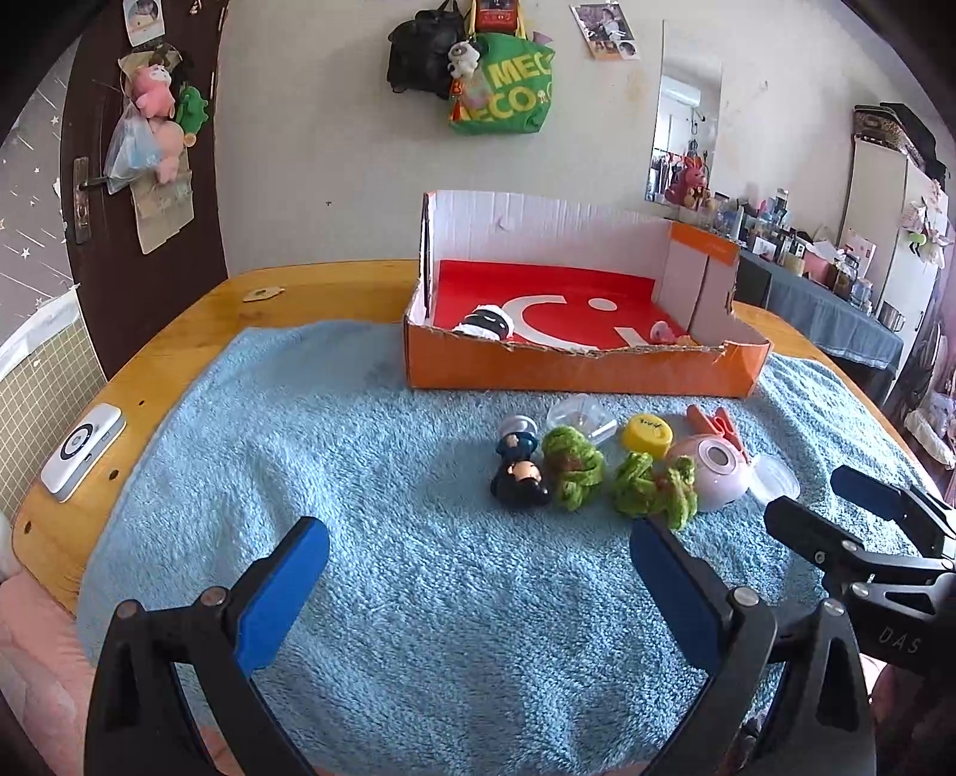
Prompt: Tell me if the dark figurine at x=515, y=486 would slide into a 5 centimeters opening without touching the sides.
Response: yes

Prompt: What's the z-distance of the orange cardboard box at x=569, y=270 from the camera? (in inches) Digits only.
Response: 15

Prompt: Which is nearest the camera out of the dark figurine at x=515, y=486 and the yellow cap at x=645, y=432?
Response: dark figurine

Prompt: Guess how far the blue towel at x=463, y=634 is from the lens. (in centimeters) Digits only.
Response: 12

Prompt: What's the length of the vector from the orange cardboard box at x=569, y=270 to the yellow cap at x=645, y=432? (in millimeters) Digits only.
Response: 250

